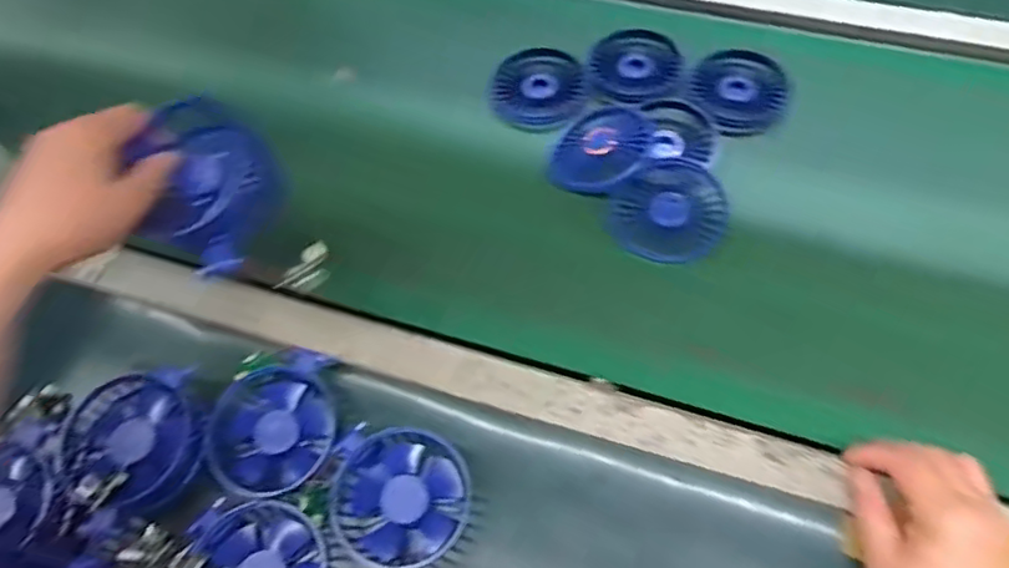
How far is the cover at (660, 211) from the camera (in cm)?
58.7
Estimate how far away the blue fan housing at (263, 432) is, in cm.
52.4
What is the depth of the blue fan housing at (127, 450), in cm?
52.2
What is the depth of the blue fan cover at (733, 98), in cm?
64.9
